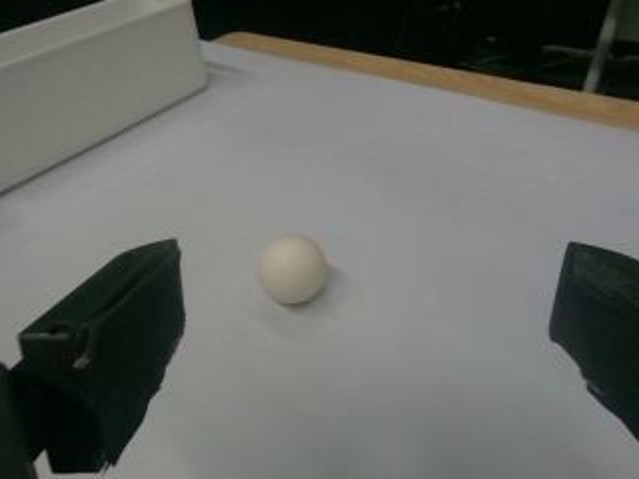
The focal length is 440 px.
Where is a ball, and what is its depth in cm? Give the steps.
Position in the image: (294, 270)
Edges: (258, 269), (330, 269)
Apparent size = 330 - 258 = 72 px
Actual size ≈ 4.0 cm
Distance from the camera = focal length × actual size / apparent size = 440 × 4.0 / 72 = 24.4 cm
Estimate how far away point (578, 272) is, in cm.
8.1
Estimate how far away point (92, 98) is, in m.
0.398
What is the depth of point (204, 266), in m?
0.286
